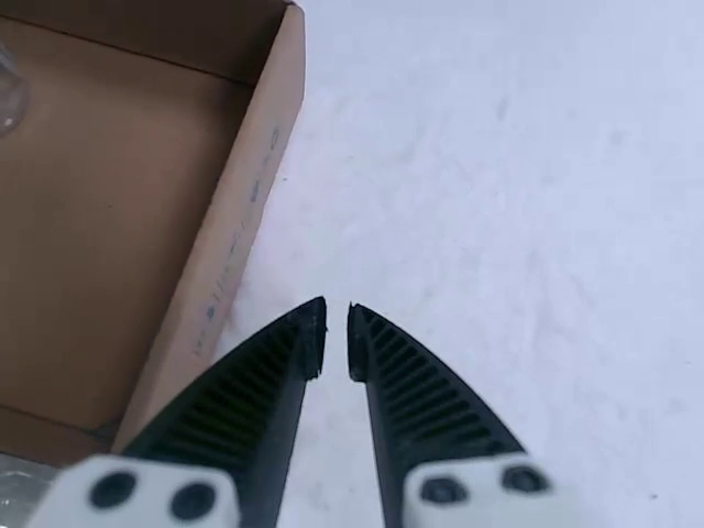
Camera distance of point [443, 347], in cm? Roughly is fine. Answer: 20 centimetres
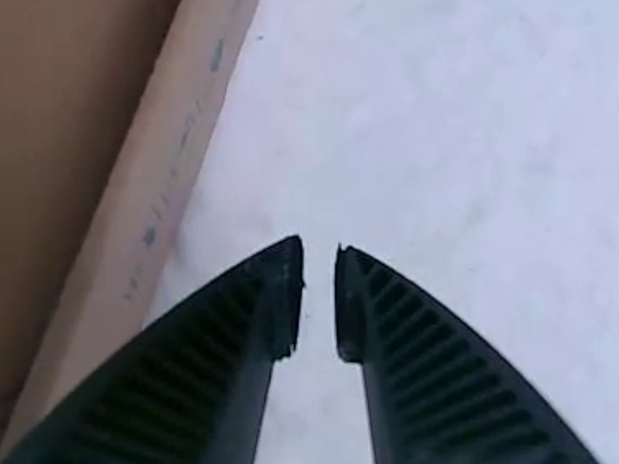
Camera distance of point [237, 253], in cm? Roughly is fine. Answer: 20 centimetres
